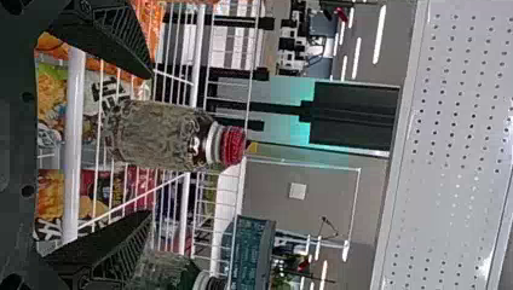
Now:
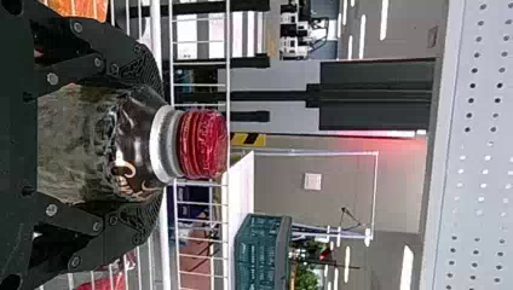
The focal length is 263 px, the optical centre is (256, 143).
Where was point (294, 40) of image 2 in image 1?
[291, 54]
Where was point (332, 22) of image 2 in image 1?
[329, 40]
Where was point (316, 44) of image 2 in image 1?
[312, 59]
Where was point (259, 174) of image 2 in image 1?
[248, 180]
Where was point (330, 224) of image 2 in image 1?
[311, 233]
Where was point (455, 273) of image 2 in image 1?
[399, 255]
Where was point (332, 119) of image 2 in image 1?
[321, 134]
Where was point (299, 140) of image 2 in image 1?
[289, 151]
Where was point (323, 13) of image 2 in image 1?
[321, 31]
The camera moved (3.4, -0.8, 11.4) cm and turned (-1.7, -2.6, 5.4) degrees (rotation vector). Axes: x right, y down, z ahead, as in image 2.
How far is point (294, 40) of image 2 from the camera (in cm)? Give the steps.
Same point in image 1: (291, 54)
Lens distortion: small
Corrected for the turn = (291, 54) rotated by (1.7, 2.6, -5.4) degrees = (295, 41)
Shift in x = 295 - 294 = 1 px, too small to triangulate
Depth: about 843.4 cm
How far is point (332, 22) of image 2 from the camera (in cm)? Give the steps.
Same point in image 1: (329, 40)
Lens distortion: small
Corrected for the turn = (329, 40) rotated by (1.7, 2.6, -5.4) degrees = (332, 22)
Shift in x = 332 - 332 = 0 px, too small to triangulate
Depth: about 828.3 cm
